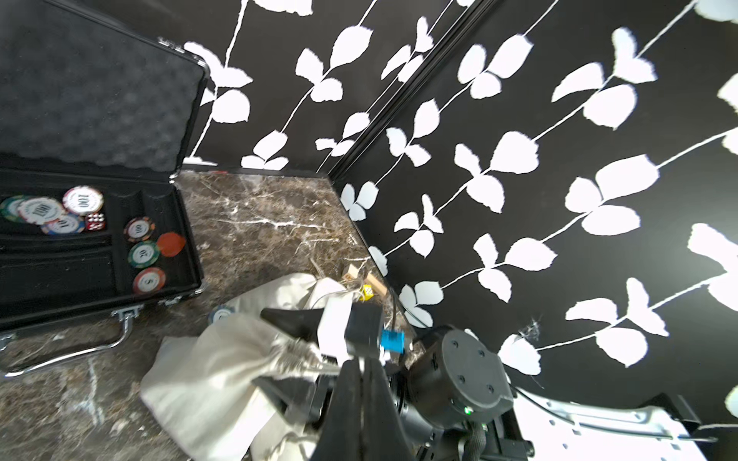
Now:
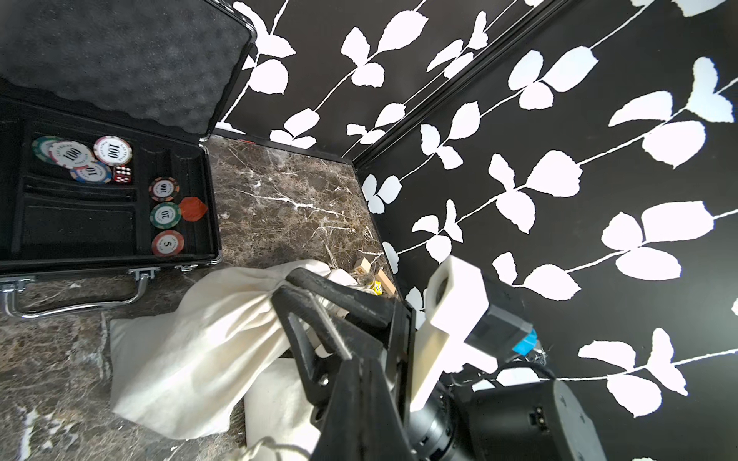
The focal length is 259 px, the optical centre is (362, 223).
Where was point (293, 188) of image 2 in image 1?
[270, 209]
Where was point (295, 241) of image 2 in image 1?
[279, 260]
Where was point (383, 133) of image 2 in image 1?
[352, 142]
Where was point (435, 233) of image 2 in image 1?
[416, 229]
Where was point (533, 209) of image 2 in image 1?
[501, 189]
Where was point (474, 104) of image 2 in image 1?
[431, 102]
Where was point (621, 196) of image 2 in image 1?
[575, 162]
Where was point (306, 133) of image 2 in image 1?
[277, 155]
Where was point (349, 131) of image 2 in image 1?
[319, 146]
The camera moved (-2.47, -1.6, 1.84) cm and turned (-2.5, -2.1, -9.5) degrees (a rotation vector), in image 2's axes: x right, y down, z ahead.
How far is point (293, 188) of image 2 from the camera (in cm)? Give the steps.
In image 1: (270, 209)
Lens distortion: small
Without the rotation = (270, 209) rotated by (2.5, 2.1, 9.5) degrees = (285, 184)
Shift in x = 285 − 293 = -8 px, too small to triangulate
Estimated depth ≈ 62.9 cm
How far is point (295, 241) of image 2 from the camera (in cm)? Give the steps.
In image 1: (279, 260)
Lens distortion: small
Without the rotation = (279, 260) rotated by (2.5, 2.1, 9.5) degrees = (286, 235)
Shift in x = 286 − 295 = -9 px, too small to triangulate
Estimated depth ≈ 56.9 cm
